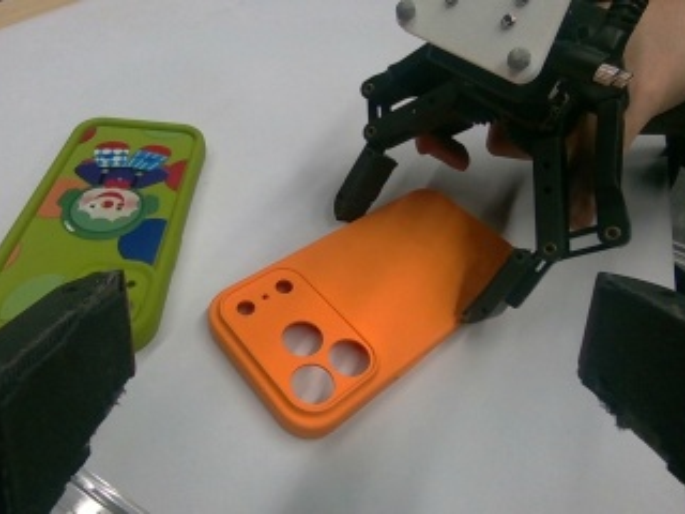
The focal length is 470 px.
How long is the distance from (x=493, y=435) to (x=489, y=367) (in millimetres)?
32

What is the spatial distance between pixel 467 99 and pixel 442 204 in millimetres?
68

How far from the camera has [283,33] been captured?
0.414 metres

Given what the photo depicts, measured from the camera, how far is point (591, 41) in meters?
0.170

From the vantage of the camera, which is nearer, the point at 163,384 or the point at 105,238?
the point at 163,384

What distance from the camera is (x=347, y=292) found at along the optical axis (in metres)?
0.211

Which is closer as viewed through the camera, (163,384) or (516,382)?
(163,384)

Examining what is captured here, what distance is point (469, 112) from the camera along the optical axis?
21.5 cm

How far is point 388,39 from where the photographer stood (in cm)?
43.5

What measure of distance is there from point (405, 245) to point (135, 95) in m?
0.219

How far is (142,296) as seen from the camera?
193 mm

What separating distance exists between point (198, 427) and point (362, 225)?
12.5cm

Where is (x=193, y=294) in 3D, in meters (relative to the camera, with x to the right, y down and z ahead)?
(-0.069, 0.017, 0.213)

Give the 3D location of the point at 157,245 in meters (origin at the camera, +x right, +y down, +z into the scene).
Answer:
(-0.087, -0.006, 0.214)

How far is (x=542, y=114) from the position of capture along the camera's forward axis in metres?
0.191

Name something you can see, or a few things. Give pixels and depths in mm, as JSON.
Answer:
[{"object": "green phone case", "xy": [90, 230], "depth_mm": 213}, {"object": "orange phone case", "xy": [364, 290], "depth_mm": 214}]

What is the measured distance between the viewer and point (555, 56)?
168 mm

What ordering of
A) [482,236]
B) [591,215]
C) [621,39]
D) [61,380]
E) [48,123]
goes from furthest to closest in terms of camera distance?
[48,123]
[482,236]
[591,215]
[621,39]
[61,380]
